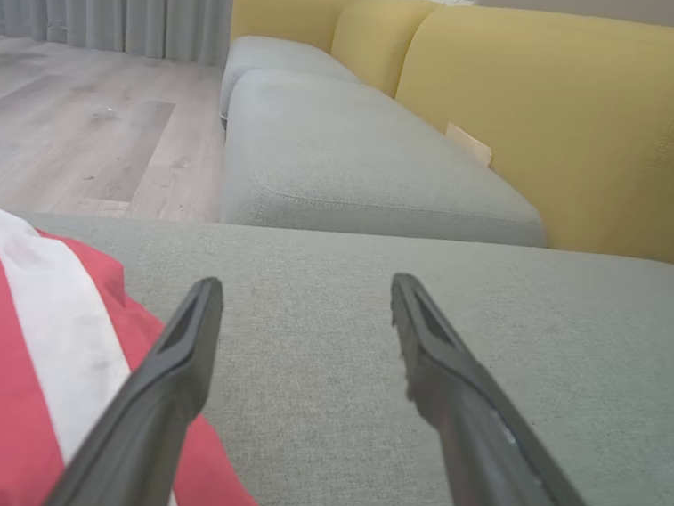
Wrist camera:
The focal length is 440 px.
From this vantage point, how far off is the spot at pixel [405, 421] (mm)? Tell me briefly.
About 269 mm.
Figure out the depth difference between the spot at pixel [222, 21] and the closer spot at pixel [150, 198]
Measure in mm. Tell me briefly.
Looks like 2061 mm.
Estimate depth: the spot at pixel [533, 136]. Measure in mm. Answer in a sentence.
The depth is 921 mm.
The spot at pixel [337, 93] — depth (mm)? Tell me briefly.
Estimated at 1252 mm.
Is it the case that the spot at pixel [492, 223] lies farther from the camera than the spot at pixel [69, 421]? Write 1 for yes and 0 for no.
1
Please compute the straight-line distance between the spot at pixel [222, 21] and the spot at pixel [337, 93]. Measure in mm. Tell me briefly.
approx 2621 mm
